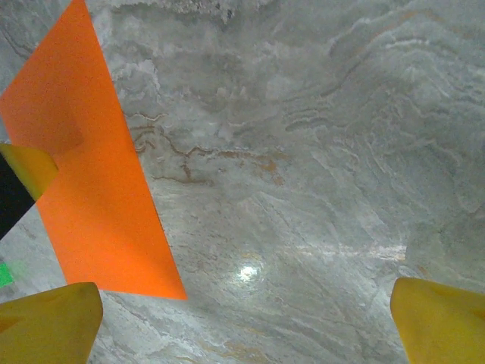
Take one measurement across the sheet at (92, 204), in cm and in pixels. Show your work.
Physical size ≈ 19.8 cm
Endpoints: (38, 46), (123, 292)
Size in pixels = √((123 − 38)² + (292 − 46)²) = 260 px
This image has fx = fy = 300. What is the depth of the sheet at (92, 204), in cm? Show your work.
Depth = focal length × physical size ÷ size in pixels = 300 × 19.8 ÷ 260 = 22.8 cm
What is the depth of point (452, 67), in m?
0.08
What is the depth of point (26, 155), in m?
0.17
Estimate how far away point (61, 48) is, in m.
0.20
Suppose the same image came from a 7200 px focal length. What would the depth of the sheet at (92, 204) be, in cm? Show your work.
Depth = focal length × physical size ÷ size in pixels = 7200 × 19.8 ÷ 260 = 548.3 cm
